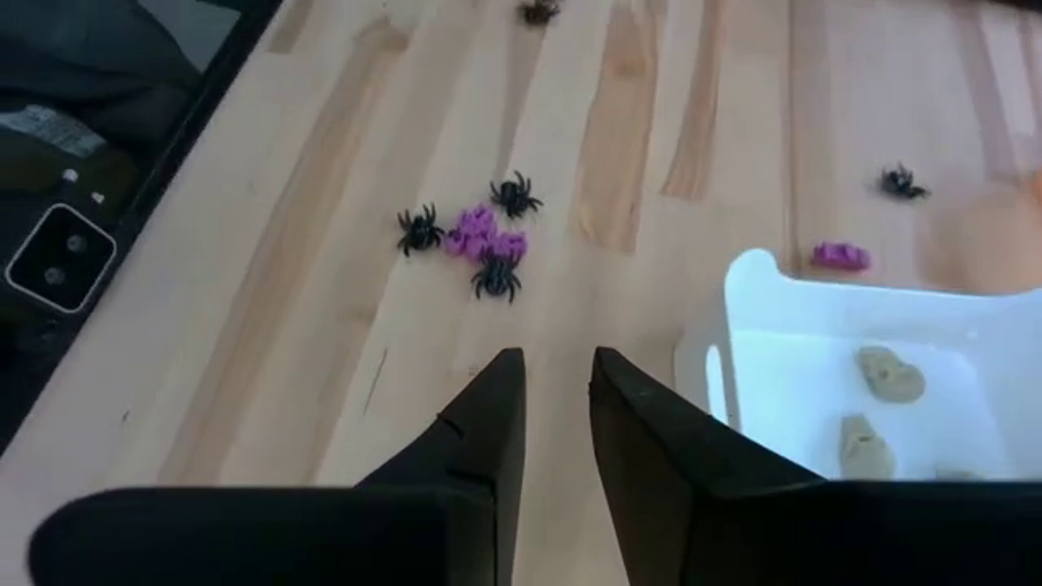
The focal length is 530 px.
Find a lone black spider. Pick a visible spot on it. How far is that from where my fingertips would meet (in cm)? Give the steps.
Where the fingertips would meet: at (569, 379), depth ≈ 10.9 cm
Lone black spider: at (901, 184), depth ≈ 35.2 cm
Forward = object depth − fingertip depth = 35.2 − 10.9 = 24.3 cm
Right of the fingertips ≈ 24.7 cm
Down from the fingertips ≈ -8.8 cm
Distance = √(forward² + right² + down²) = √(24.3² + 24.7² + (-8.8)²) = 35.7 cm
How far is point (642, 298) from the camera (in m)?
0.302
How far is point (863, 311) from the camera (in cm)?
27.2
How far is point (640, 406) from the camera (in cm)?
7.9
